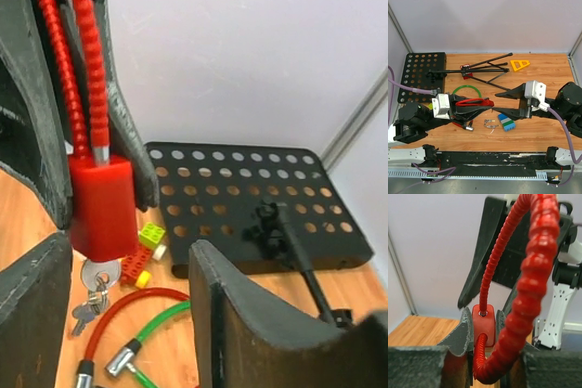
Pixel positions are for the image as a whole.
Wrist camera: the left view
**The spot at x=10, y=295 and the spot at x=345, y=72: which one is nearer to the camera?**
The spot at x=10, y=295 sits closer.

**How far is the spot at x=100, y=337 from me, looking through this camera in millimeters? A rough figure will do.**
It's roughly 618 mm from the lens.

**I'm wondering how far the spot at x=345, y=72 is from the spot at x=187, y=129. (in millimeters) A rough figure will do.**
It comes to 322 mm.

**How far is the spot at x=258, y=36 located from the spot at x=10, y=295 in millimeters? A rough figure will do.**
They're about 801 mm apart.

**Estimate how far from the lens the spot at x=378, y=52 is. (in millimeters) A rough figure will do.**
Roughly 907 mm.

**How far is the spot at x=187, y=129 from where the picture was taken in millimeters? A rough figure will do.**
The spot at x=187, y=129 sits about 938 mm away.

**I'm checking: the spot at x=258, y=36 further than 620 mm from the camera? (Y/N)**
Y.

